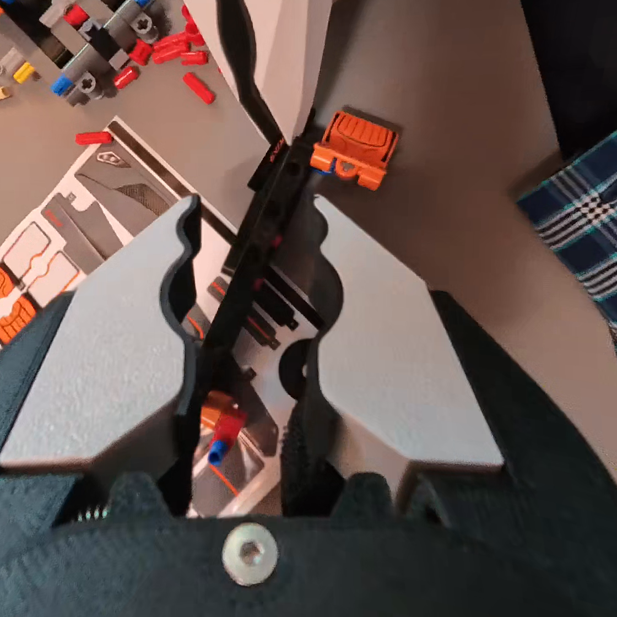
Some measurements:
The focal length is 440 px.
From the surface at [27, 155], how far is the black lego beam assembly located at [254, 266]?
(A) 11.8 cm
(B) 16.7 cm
(A) 11.8 cm
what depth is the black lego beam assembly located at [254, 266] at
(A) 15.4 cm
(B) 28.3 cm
(A) 15.4 cm
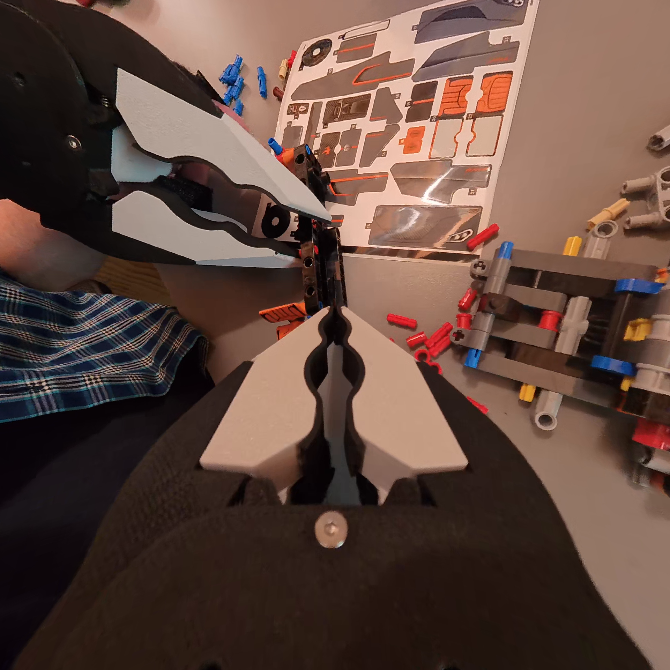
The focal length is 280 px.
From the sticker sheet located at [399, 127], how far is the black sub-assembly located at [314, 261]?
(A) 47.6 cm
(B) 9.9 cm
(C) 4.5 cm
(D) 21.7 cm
(B) 9.9 cm
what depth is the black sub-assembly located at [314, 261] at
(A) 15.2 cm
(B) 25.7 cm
(A) 15.2 cm
